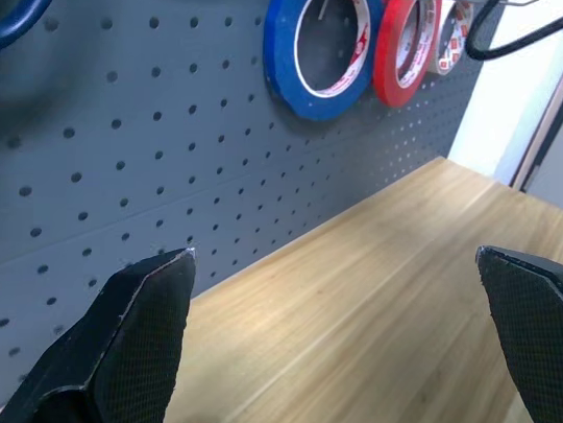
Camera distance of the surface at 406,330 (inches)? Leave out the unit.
13.4
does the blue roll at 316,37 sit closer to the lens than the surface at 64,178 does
No
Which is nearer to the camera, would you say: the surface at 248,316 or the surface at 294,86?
surface at 294,86
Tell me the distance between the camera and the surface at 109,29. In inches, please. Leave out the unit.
7.8
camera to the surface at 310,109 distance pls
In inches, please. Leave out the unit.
12.0
